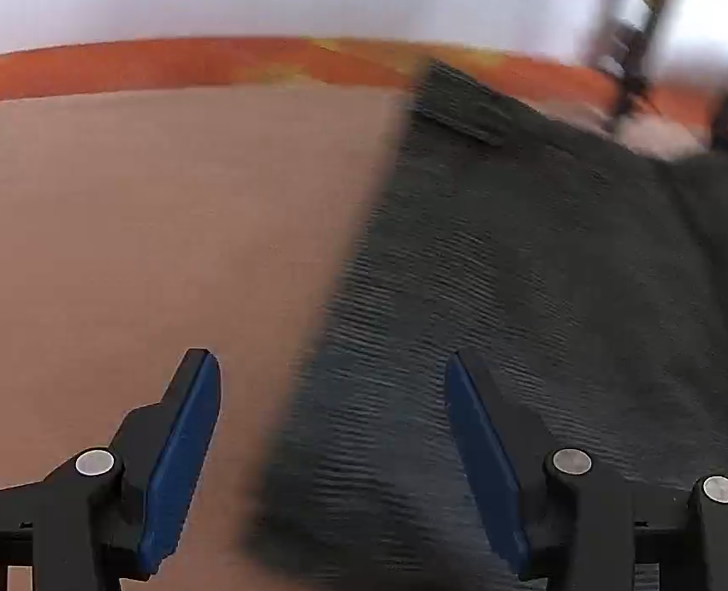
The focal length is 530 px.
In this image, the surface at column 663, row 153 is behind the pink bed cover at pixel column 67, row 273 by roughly 5 in.
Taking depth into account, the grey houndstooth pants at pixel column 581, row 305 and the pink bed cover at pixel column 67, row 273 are 9 in apart.
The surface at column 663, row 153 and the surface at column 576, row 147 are 5 in apart.
